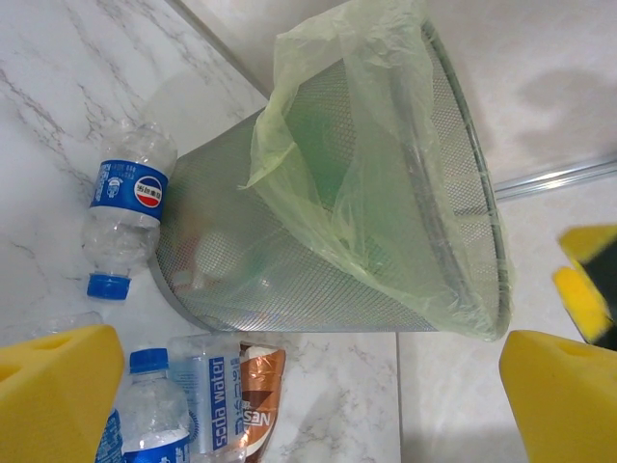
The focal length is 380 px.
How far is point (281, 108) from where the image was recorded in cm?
26.4

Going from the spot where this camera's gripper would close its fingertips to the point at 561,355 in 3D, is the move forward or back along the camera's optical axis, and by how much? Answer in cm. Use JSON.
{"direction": "back", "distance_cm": 2.0}

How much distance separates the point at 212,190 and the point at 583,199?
2.547 feet

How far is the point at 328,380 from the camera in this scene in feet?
1.88

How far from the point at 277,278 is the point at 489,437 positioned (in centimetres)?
64.8

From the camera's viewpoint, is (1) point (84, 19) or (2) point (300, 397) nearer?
(1) point (84, 19)

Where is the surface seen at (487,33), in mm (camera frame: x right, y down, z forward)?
(247, -270, 512)

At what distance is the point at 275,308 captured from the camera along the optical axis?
1.021 feet

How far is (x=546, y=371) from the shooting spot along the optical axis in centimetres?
7.8

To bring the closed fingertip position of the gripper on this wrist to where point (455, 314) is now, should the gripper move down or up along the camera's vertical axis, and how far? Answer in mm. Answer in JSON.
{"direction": "down", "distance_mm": 20}

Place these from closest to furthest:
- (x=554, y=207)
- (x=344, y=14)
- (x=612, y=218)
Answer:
(x=344, y=14)
(x=612, y=218)
(x=554, y=207)

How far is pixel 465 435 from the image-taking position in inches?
28.31

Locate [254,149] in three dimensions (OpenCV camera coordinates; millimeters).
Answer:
(-37, -56, 265)

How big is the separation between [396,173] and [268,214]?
10.5cm

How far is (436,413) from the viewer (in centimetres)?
76.3

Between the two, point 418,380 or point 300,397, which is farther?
point 418,380

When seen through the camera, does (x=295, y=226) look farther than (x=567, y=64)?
No

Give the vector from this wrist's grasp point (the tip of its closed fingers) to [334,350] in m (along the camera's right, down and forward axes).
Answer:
(0.042, 0.163, 0.507)

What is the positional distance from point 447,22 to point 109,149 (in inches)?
17.83

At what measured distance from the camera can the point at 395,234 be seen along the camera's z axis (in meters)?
0.21

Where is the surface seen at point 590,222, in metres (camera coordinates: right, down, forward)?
(0.555, -0.015, 0.731)

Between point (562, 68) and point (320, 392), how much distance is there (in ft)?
1.96

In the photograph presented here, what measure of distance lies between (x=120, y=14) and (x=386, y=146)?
1.221ft

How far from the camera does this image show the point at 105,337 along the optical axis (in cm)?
8.9

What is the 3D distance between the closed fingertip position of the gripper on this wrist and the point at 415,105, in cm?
14.2

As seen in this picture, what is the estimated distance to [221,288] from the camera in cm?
32.6

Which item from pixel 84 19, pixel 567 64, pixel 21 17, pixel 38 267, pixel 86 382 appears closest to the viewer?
pixel 86 382
